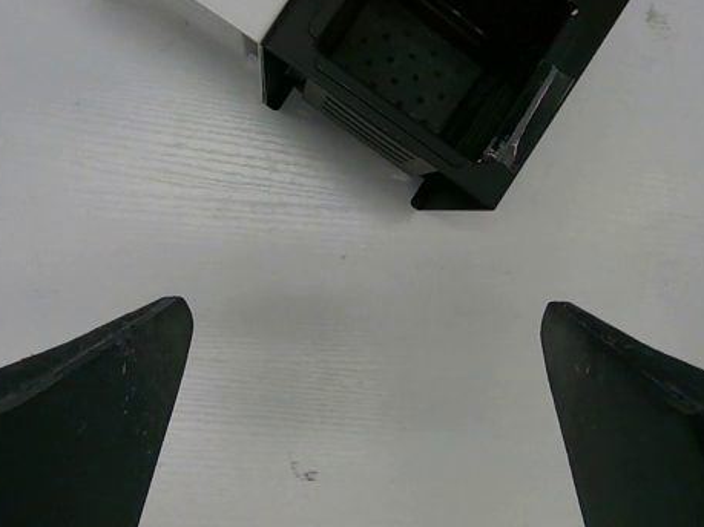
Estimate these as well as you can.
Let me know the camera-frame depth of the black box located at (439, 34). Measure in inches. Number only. 12.7
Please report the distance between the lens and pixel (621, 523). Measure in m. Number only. 0.099
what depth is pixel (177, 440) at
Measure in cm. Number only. 34.8
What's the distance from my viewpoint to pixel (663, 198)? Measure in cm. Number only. 37.3
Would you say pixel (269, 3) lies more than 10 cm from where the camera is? yes
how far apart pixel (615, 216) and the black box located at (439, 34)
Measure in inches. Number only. 6.3
